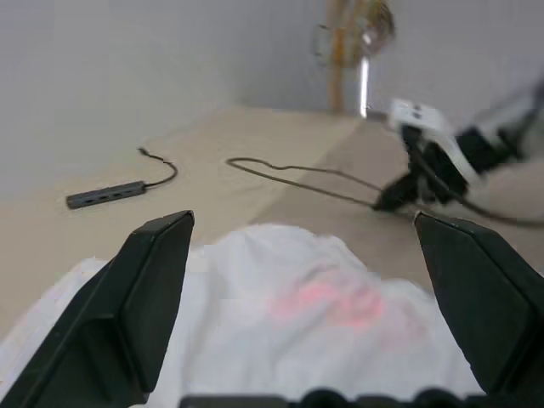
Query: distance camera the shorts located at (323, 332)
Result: Relative to the camera, the shorts located at (323, 332) sit at a depth of 26.8 centimetres.
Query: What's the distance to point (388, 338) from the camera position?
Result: In camera coordinates, point (388, 338) has a depth of 25.4 centimetres.
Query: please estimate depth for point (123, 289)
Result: The photo places point (123, 289) at a depth of 6.4 centimetres.
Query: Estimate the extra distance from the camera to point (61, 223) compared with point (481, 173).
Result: The additional distance from the camera to point (61, 223), beyond point (481, 173), is 16.9 centimetres.
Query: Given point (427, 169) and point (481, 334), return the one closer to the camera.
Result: Point (427, 169) and point (481, 334) differ in depth, and the closer of them is point (481, 334).
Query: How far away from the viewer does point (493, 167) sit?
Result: The depth at point (493, 167) is 32.6 centimetres.
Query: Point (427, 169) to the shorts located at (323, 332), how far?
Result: The distance of point (427, 169) from the shorts located at (323, 332) is about 19.5 centimetres.
